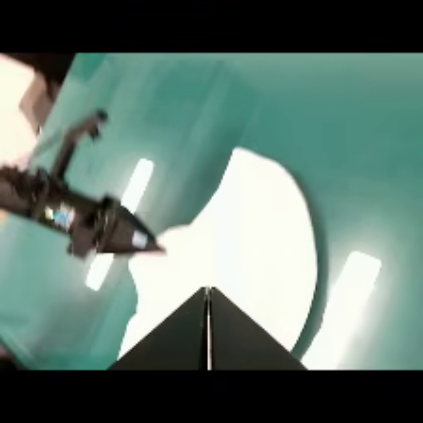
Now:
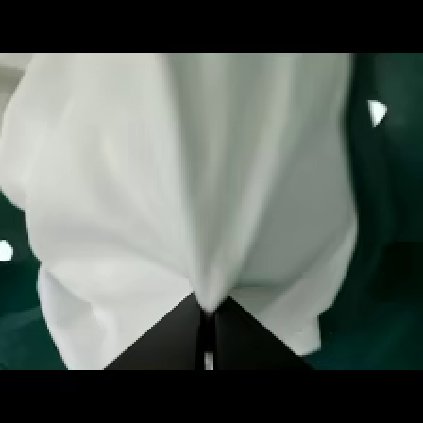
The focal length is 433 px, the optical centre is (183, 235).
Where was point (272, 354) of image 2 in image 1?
on the gripper
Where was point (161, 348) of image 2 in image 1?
on the gripper
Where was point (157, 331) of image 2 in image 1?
on the gripper
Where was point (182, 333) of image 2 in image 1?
on the gripper
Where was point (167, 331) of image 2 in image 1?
on the gripper
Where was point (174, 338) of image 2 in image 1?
on the gripper
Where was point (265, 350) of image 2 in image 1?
on the gripper
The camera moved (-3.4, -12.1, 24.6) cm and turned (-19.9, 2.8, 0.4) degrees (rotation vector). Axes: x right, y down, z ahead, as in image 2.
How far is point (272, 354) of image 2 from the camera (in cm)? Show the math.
Match in image 1: it moves with the camera, so can't triangulate
Depth ≈ 11.0 cm
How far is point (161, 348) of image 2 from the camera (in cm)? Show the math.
Match in image 1: it moves with the camera, so can't triangulate
Depth ≈ 11.4 cm
